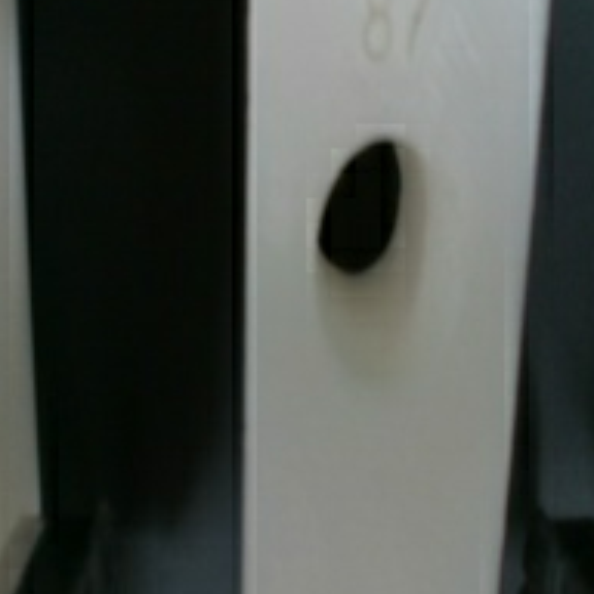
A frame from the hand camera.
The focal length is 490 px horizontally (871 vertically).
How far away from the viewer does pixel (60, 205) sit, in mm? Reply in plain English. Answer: Along the camera's viewing axis, pixel (60, 205) is 82 mm out.
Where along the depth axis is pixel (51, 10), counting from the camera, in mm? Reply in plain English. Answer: By my estimate, pixel (51, 10) is 78 mm from the camera.
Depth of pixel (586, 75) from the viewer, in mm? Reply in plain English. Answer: Pixel (586, 75) has a depth from the camera of 80 mm.
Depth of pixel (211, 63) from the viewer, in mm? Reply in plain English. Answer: Relative to the camera, pixel (211, 63) sits at a depth of 79 mm.
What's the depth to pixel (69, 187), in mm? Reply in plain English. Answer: The z-distance from the camera to pixel (69, 187) is 82 mm.
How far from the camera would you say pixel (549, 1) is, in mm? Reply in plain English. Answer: The scene depth at pixel (549, 1) is 79 mm.
